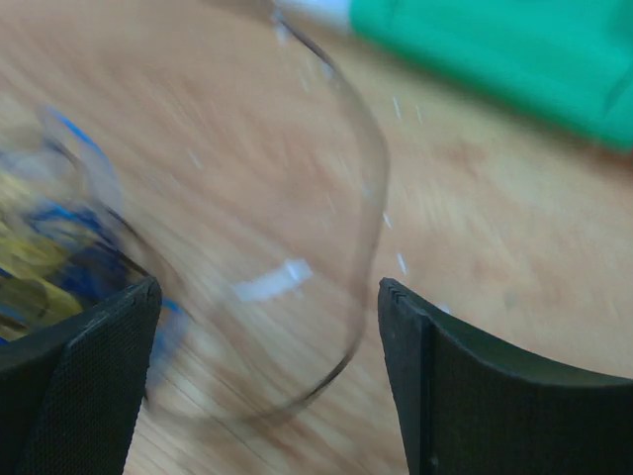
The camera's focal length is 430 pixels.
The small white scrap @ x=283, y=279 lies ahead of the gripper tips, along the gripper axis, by 23 millimeters.
